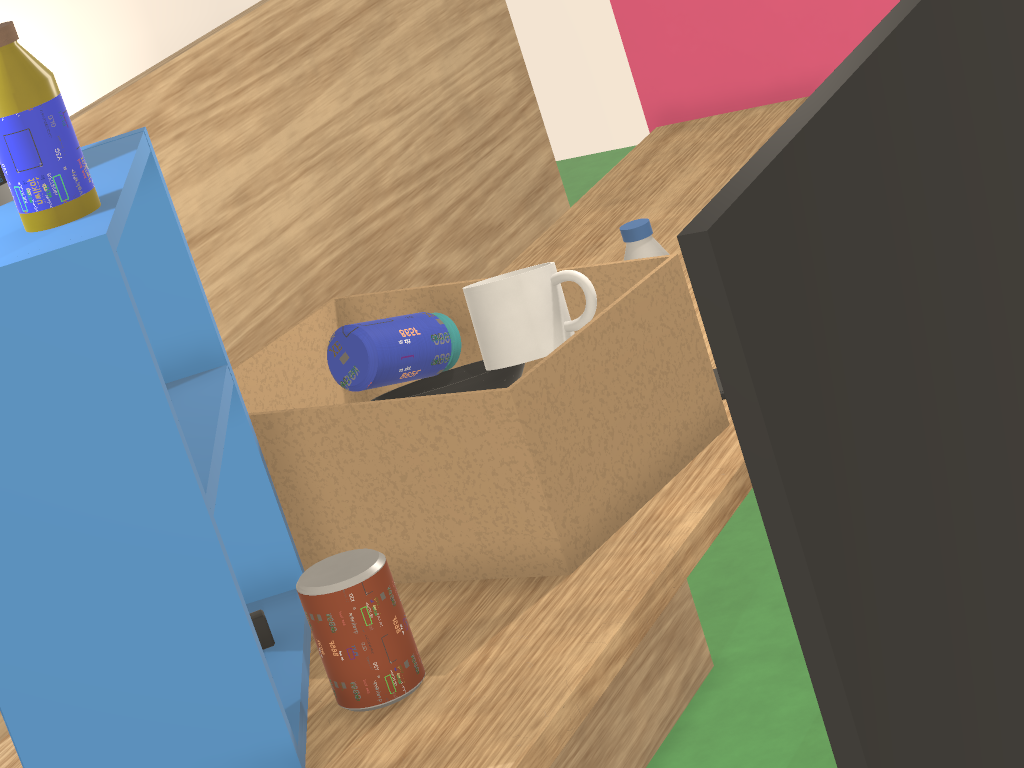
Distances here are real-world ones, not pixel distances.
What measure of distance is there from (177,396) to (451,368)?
1.371 ft

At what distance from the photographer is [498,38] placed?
377.2cm

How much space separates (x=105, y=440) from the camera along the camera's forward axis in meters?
2.022

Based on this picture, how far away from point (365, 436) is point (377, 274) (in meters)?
1.026

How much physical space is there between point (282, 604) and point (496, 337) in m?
0.304

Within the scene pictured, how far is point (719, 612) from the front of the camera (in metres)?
4.284

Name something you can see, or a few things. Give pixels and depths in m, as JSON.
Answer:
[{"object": "jar", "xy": [393, 350], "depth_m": 2.556}, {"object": "can", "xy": [361, 630], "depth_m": 2.164}]

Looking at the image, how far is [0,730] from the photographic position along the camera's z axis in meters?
2.641

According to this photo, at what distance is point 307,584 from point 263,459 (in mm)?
275

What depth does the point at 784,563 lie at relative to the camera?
172.0cm

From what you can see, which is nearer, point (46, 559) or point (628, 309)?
point (46, 559)

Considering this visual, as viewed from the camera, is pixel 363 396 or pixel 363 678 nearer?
pixel 363 678

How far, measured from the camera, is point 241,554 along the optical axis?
2.439 metres

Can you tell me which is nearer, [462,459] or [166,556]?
[166,556]

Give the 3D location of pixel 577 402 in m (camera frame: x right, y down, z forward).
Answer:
(0.055, 0.016, 2.359)

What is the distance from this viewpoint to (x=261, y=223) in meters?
3.176

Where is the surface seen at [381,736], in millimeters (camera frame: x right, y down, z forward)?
(-100, 270, 2135)

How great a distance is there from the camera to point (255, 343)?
313.0cm
